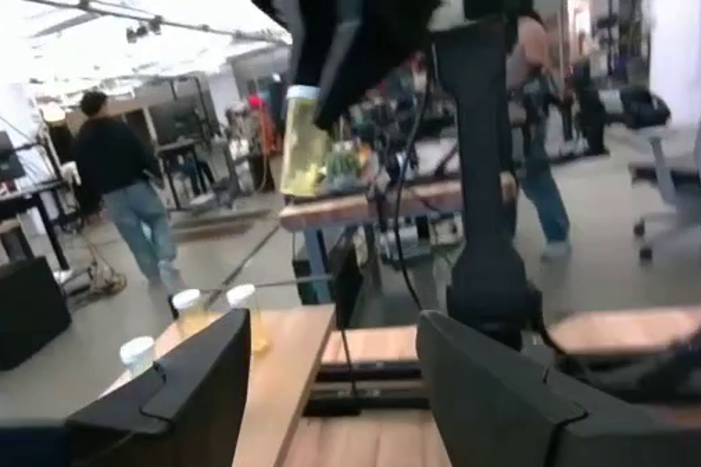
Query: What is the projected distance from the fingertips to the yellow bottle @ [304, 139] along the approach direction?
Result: ~105 millimeters
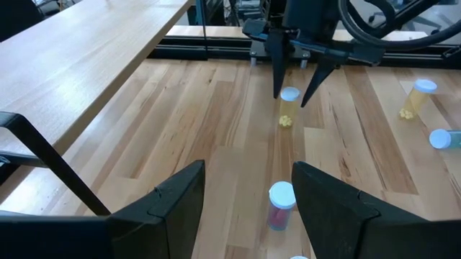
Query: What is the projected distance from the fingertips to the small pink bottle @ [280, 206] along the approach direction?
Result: ~84 millimeters
